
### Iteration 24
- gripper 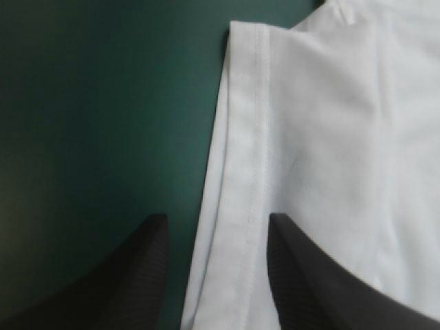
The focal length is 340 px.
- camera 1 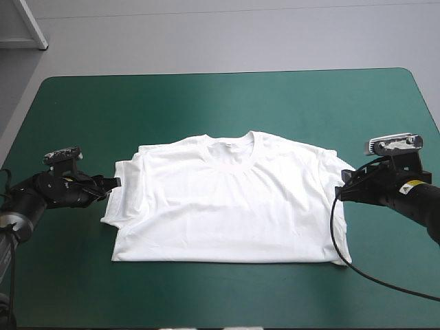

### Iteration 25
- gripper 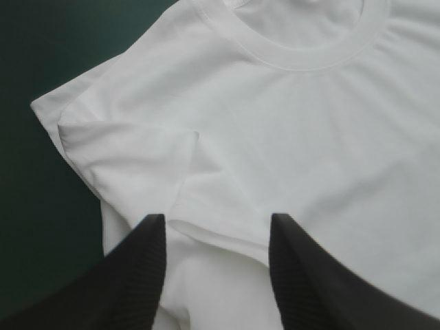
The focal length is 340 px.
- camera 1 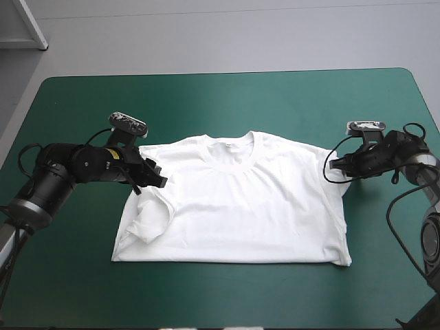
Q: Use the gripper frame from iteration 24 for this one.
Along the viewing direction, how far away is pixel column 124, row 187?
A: 6.4 inches
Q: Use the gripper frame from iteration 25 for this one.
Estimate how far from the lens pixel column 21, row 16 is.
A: 11.8 inches
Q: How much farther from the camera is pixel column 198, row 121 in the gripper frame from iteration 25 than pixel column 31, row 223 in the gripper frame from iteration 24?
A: 5.1 inches
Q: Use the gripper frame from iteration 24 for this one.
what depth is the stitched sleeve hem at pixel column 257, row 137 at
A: 7.2 inches
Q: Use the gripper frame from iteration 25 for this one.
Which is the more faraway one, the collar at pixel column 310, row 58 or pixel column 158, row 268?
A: The collar at pixel column 310, row 58
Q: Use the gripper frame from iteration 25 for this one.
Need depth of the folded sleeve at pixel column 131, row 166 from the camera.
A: 10.6 inches
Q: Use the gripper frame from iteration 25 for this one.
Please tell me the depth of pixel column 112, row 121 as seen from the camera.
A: 10.9 inches
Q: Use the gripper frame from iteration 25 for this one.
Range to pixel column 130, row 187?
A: 10.5 inches
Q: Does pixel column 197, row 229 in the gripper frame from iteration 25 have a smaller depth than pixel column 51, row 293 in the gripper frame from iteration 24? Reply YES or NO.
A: NO
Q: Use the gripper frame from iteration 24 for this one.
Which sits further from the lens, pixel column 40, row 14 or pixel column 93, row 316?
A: Pixel column 40, row 14
